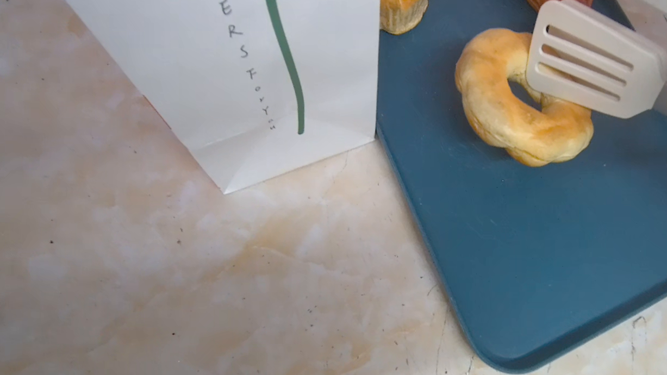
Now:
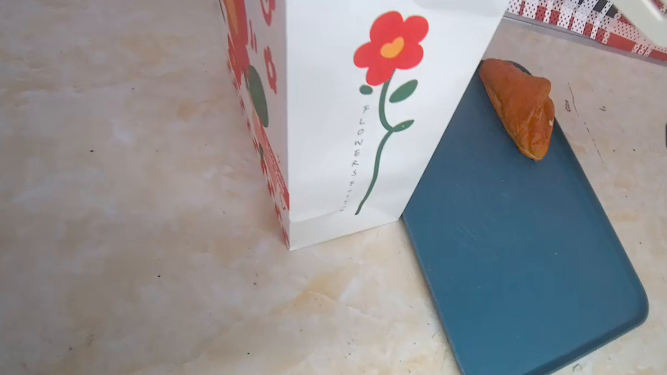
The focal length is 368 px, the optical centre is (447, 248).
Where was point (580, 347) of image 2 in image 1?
[644, 293]
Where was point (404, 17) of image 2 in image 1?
out of view
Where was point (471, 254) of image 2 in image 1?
[479, 177]
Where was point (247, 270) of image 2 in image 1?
[168, 225]
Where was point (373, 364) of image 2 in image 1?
[344, 337]
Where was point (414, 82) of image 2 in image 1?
out of view
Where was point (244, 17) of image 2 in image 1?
out of view
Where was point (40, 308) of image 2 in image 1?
out of view
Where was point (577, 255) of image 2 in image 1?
[637, 166]
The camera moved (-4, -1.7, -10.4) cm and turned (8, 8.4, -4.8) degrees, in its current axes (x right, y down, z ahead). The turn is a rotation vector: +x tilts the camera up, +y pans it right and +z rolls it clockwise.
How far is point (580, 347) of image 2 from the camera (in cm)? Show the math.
Same point in image 1: (644, 293)
Lens distortion: small
Without the rotation = (644, 293) rotated by (-8, -8.4, 4.8) degrees = (577, 356)
Shift in y = 356 − 347 = 9 px, too small to triangulate
Depth ≈ 39.9 cm
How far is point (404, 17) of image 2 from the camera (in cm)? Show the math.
Same point in image 1: out of view, so can't triangulate
Depth ≈ 16.9 cm
